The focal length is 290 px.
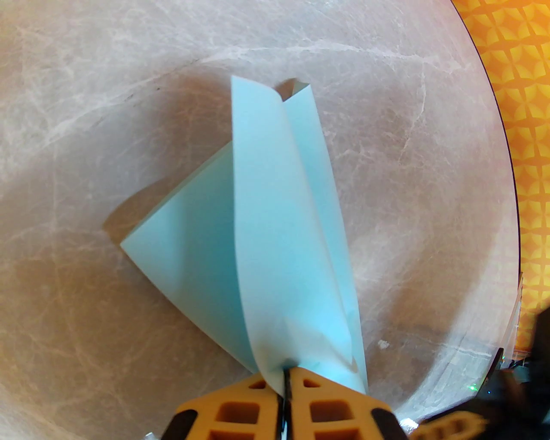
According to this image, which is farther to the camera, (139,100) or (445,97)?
(445,97)

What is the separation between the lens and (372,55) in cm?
13.3

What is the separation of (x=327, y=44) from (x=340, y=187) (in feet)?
0.23

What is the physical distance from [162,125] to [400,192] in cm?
11.9

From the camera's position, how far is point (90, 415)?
64mm

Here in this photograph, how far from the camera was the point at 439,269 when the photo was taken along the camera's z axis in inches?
6.77

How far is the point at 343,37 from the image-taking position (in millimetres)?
120

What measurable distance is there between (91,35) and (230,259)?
0.295 ft

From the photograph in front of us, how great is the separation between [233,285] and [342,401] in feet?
0.15

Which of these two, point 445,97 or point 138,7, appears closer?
point 138,7

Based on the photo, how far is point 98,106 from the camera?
6.7cm

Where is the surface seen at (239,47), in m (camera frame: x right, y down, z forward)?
(-0.014, -0.068, 0.091)

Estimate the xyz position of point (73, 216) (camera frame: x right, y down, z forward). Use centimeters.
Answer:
(-5.7, -0.4, 6.5)

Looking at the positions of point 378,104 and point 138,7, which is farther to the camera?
point 378,104

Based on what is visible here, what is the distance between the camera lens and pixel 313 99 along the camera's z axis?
109 mm

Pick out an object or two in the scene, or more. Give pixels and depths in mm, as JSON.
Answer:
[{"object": "paper", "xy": [275, 240], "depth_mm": 81}]

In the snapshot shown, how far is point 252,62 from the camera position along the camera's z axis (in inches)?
3.70

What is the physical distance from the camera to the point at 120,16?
0.07m
